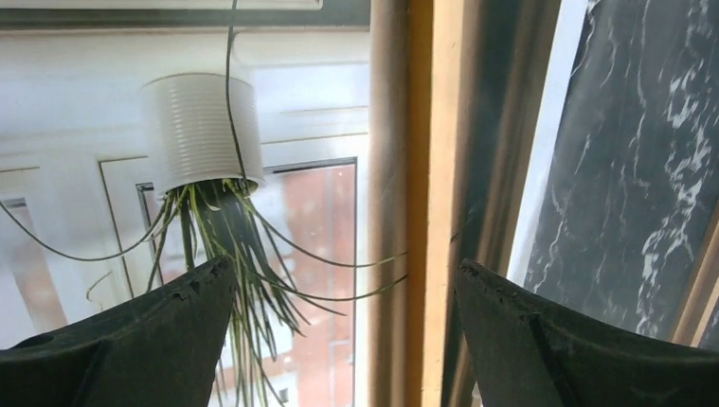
Q: What is the distance between the camera and the spot at pixel (334, 176)? [cm]
A: about 20.2 centimeters
Q: How far from the camera would you say the spot at pixel (601, 59) is? [cm]
A: about 24.8 centimeters
Q: Please report the distance between the lens and the spot at pixel (62, 89). [cm]
A: about 14.5 centimeters
Q: What is the distance between the camera and the spot at pixel (433, 345)? [cm]
A: about 26.6 centimeters
Q: Tell me the distance from the camera to the spot at pixel (700, 13). [cm]
A: about 26.7 centimeters
